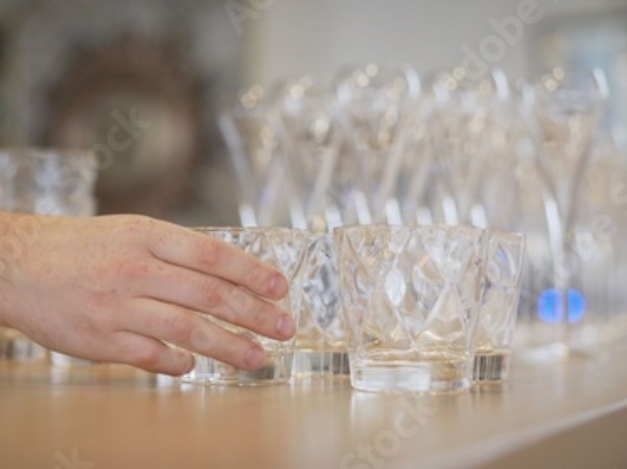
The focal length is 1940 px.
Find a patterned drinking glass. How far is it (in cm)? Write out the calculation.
Location: (411, 305)
Endpoints: (409, 226), (413, 391)
Span in the image = √((413 − 409)² + (391 − 226)²) = 165 px
Real span ≈ 8.9 cm
Depth = focal length × real span ÷ span in the image = 1940 × 8.9 ÷ 165 = 104.6 cm
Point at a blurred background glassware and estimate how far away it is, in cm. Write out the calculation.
Location: (564, 173)
Endpoints: (560, 354), (570, 72)
Span in the image = √((570 − 560)² + (354 − 72)²) = 282 px
Real span ≈ 22.6 cm
Depth = focal length × real span ÷ span in the image = 1940 × 22.6 ÷ 282 = 155.5 cm
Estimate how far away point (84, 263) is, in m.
1.06
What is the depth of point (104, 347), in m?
1.08
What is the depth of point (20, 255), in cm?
107.8
